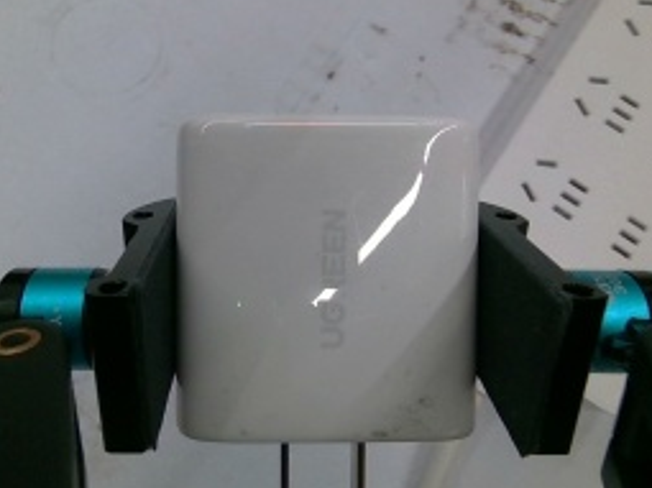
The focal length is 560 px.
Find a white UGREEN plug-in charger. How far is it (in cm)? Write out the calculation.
Pixel: (331, 203)
Opposite edges: (327, 118), (327, 440)
Size in the image = 440 - 118 = 322 px
Real size: about 5.4 cm
Depth = focal length * real size / size in the image = 560 * 5.4 / 322 = 9.4 cm
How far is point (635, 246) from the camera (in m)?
0.204
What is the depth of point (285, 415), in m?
0.093
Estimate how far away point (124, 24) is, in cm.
25.2
